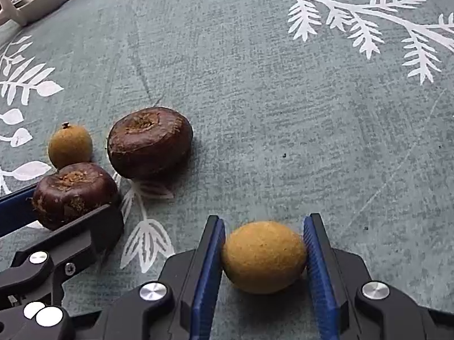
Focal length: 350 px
[request] The small round yellow-brown fruit at (265, 254): which way does the dark brown fruit at (151, 139) have to move to get there, right or left?
A. right B. left
[reply] A
[request] Is the measured width of the dark brown fruit at (151, 139) above 9.7 cm?
A. Yes B. No
[reply] B
[request] With the dark brown fruit at (151, 139) as the fixed target, is the small round yellow-brown fruit at (265, 254) moved down or up in the image?
A. up B. down
[reply] A
